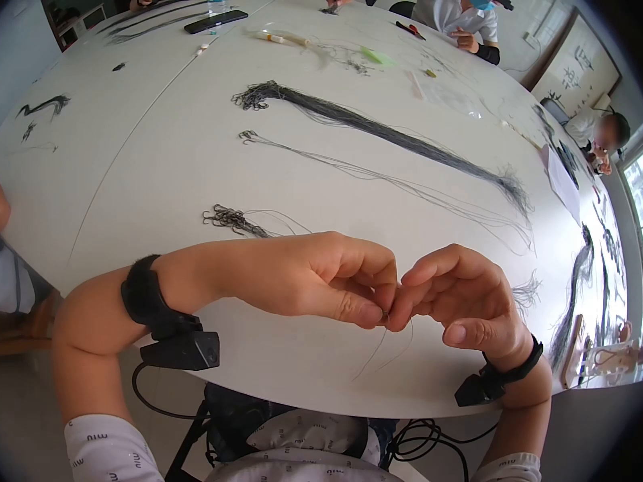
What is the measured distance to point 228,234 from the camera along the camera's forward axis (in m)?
0.244

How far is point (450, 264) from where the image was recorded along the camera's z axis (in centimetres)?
13.8

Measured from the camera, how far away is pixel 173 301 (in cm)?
14.1

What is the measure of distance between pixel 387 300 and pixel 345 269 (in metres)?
0.035

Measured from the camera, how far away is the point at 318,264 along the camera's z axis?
141mm

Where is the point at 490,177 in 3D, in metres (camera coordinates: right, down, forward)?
(0.295, -0.108, 0.342)

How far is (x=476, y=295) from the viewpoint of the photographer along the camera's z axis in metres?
0.149

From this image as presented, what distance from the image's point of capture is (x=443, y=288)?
6.16 inches

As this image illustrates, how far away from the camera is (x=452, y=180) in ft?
1.041

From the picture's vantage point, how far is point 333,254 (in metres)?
0.142

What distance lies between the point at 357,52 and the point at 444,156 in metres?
0.282

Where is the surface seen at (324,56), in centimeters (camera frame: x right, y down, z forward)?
(1.6, -34.6, 36.6)

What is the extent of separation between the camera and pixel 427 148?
1.082 ft

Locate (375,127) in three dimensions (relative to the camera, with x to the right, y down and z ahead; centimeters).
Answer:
(8.0, -16.3, 32.2)
